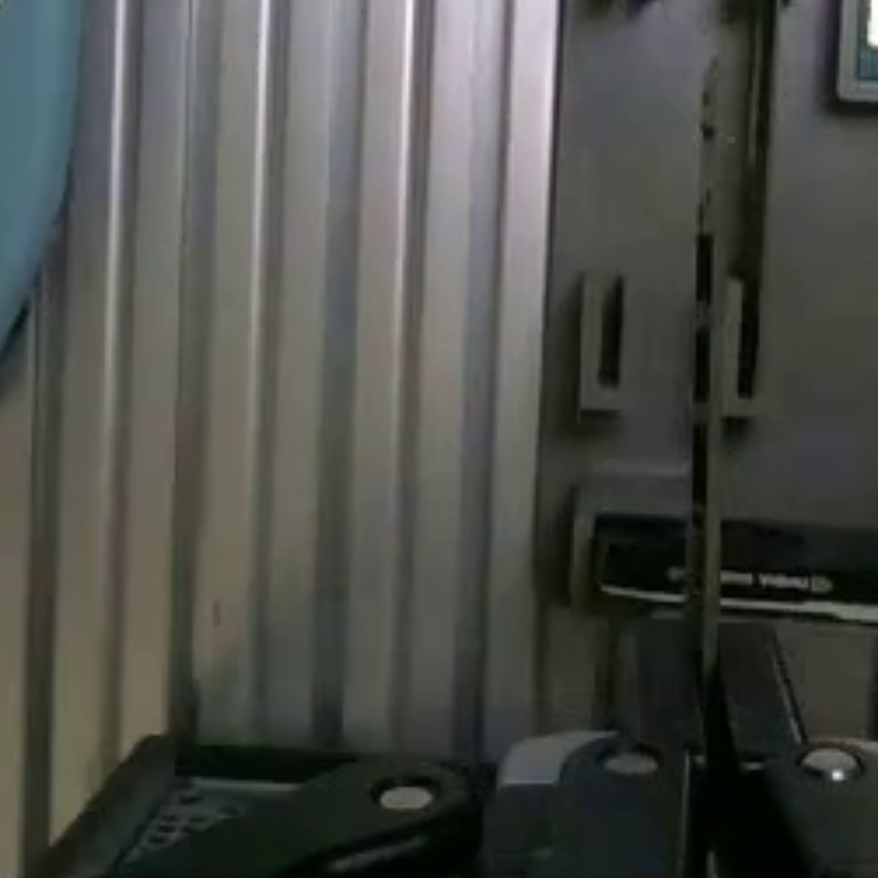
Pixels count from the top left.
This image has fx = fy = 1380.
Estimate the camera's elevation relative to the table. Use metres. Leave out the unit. 0.383
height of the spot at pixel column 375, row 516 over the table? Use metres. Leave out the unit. 0.000
